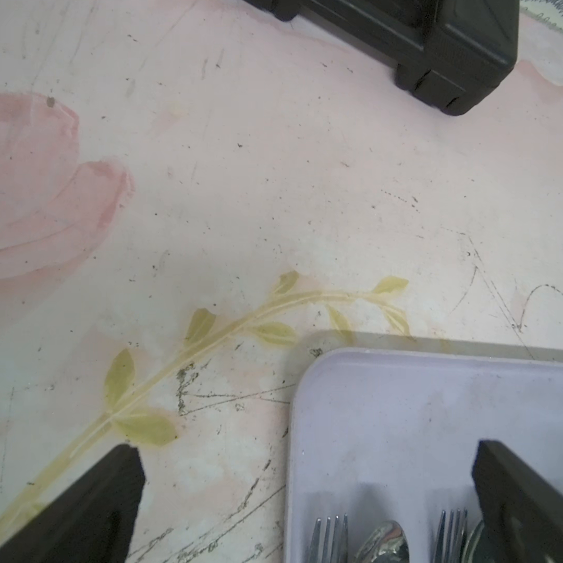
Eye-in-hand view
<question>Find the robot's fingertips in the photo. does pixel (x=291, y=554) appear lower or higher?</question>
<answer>Lower</answer>
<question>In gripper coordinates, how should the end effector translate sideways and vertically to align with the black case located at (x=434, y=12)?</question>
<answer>9 centimetres right / 13 centimetres up</answer>
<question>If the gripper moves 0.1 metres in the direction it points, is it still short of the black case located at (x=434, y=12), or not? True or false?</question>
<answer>True</answer>
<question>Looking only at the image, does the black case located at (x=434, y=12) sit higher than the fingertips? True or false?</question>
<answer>True</answer>
